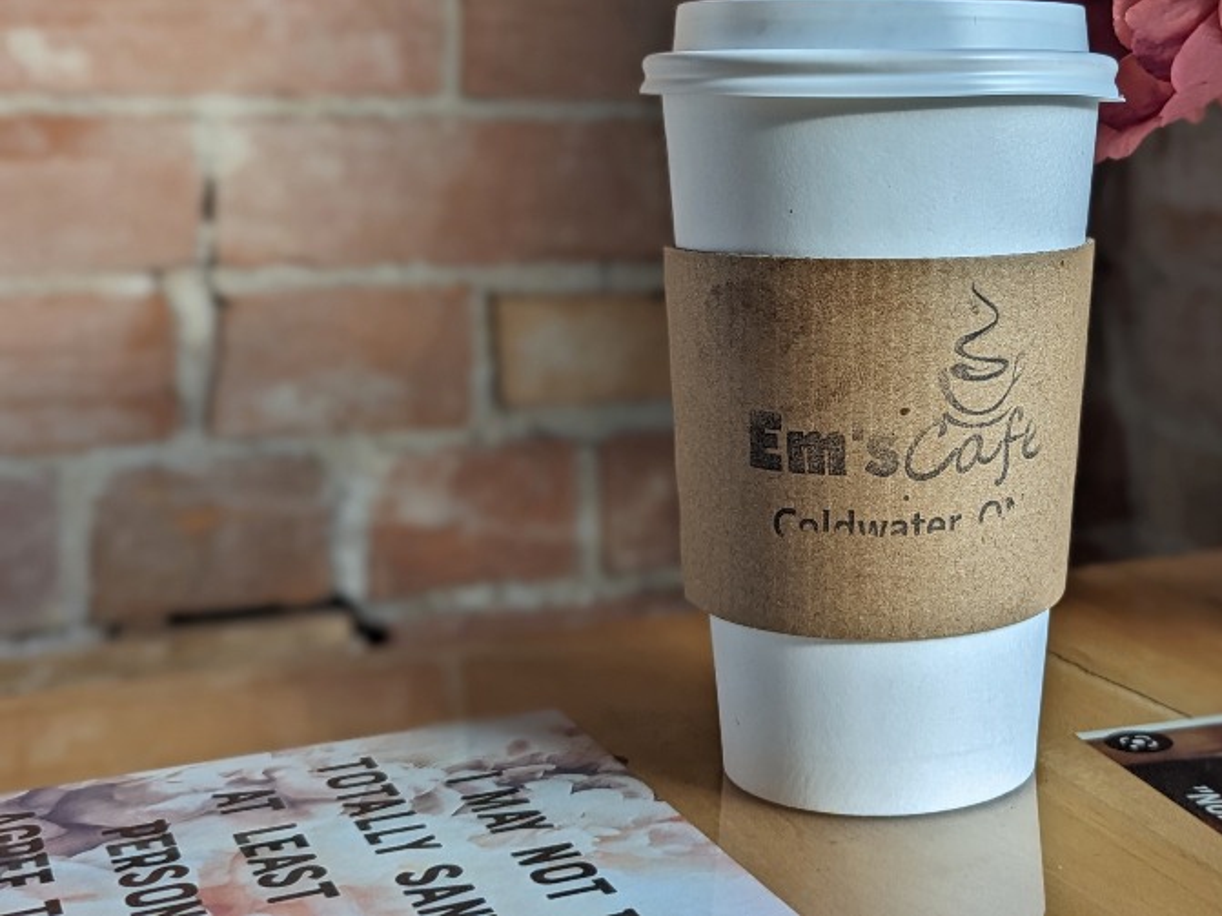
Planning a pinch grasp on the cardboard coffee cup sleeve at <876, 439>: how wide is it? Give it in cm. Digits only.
7.8

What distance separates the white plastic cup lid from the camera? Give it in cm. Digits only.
52.5

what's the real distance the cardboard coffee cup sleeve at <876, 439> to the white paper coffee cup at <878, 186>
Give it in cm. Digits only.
4.9

